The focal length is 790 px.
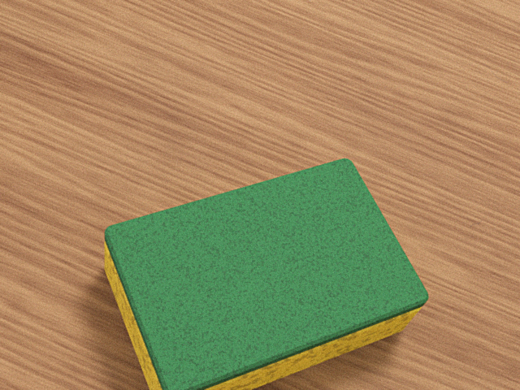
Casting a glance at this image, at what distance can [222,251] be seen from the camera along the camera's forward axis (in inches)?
10.81

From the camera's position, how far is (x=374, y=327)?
27.8 cm

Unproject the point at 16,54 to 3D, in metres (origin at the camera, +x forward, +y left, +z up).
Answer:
(0.343, 0.106, 0.061)

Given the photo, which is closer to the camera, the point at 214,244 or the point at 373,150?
the point at 214,244

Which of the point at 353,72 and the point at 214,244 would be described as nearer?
the point at 214,244

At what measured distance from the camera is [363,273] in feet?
0.917

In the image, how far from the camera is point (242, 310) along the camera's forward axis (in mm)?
264

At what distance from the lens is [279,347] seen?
259 millimetres

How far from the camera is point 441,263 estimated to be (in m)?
0.323

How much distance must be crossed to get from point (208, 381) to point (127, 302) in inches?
1.59

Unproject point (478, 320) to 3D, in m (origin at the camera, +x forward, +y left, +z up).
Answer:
(0.311, -0.086, -0.050)

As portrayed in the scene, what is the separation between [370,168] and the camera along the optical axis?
34.2 centimetres

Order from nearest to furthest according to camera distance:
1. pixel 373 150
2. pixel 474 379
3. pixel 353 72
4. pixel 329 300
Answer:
pixel 329 300
pixel 474 379
pixel 373 150
pixel 353 72

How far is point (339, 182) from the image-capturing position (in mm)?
299

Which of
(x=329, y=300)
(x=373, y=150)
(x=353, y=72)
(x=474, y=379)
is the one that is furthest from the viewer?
(x=353, y=72)

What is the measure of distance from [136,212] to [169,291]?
5.7 centimetres

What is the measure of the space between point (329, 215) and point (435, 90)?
11.7 cm

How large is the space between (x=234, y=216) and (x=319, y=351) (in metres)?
0.056

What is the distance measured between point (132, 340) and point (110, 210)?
5.7 cm

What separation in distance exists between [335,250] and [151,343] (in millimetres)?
74

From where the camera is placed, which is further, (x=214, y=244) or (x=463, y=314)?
(x=463, y=314)

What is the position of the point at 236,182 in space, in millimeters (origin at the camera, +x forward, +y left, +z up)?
(327, 10, 5)

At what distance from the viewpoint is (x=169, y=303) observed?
26.1 centimetres
